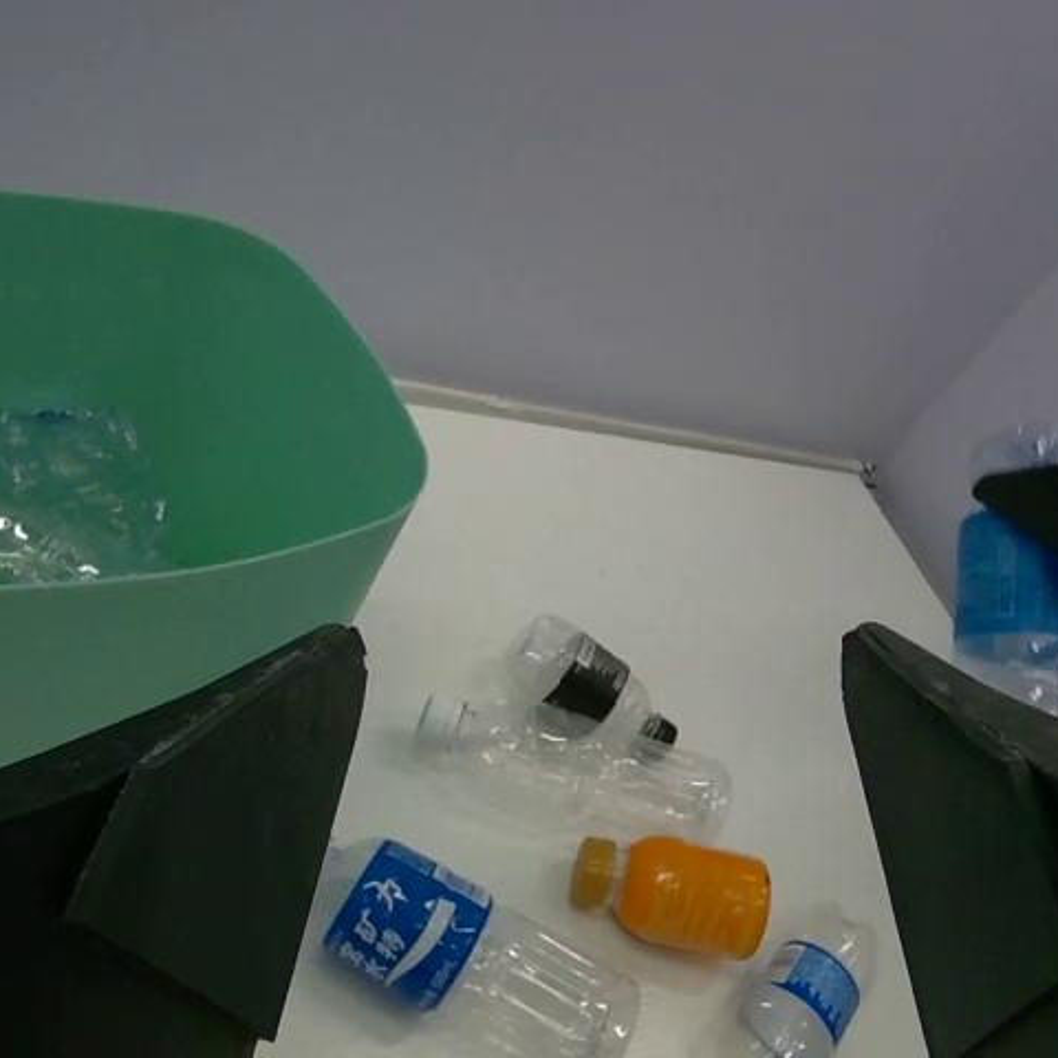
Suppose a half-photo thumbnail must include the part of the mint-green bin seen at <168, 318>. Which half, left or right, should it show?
left
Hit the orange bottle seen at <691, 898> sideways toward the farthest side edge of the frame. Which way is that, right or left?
left
